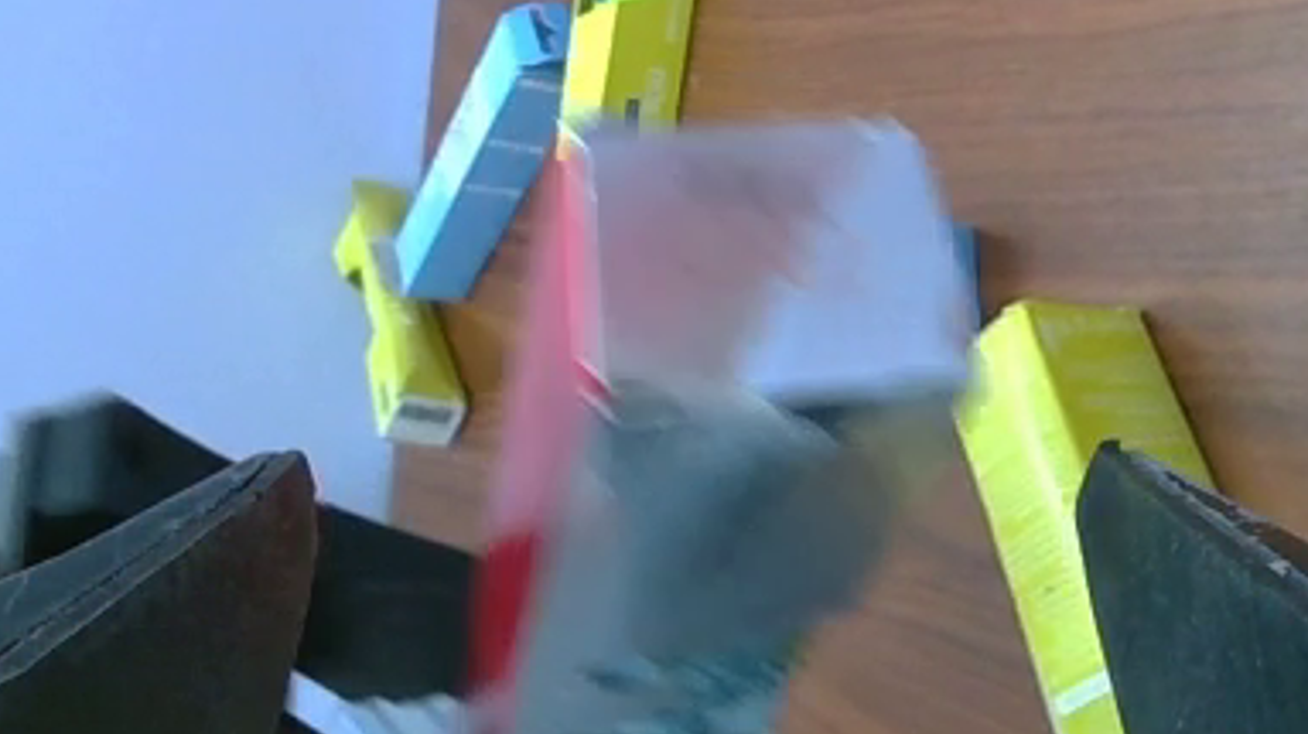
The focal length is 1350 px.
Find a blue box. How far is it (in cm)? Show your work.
Location: (486, 162)
Endpoints: (445, 130), (534, 173)
Span in pixels = sqrt((534 - 445)**2 + (173 - 130)**2) = 99 px
Physical span ~ 4.7 cm
Distance from the camera = focal length * physical span / span in pixels = 1350 * 4.7 / 99 = 64.1 cm
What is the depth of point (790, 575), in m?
0.176
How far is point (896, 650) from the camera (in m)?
0.393
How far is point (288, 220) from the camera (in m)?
0.768
